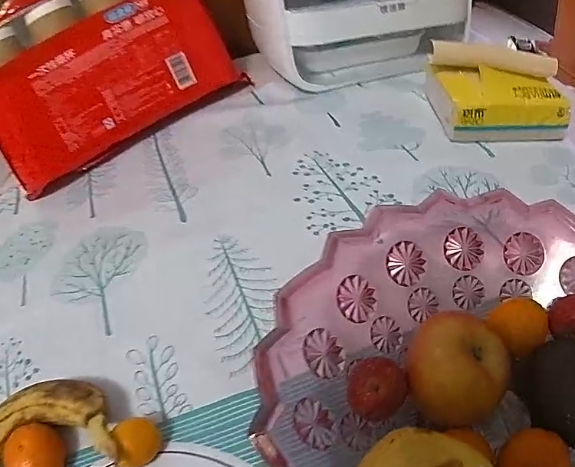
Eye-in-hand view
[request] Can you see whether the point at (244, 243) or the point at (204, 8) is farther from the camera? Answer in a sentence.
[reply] The point at (204, 8) is farther.
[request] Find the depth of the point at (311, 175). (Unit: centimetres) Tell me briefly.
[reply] Approximately 43.9 cm.
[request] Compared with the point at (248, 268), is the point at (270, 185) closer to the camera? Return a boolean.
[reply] false
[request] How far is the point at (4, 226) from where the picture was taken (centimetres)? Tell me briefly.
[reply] 47.6 cm.
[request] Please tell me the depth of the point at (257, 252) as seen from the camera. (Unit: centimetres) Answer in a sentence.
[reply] Its depth is about 38.0 cm.
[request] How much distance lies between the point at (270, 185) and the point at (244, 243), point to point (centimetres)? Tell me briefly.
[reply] About 7.4 cm, straight-line.
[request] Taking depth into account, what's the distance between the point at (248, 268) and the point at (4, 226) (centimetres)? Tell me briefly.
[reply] Estimated: 31.6 cm.
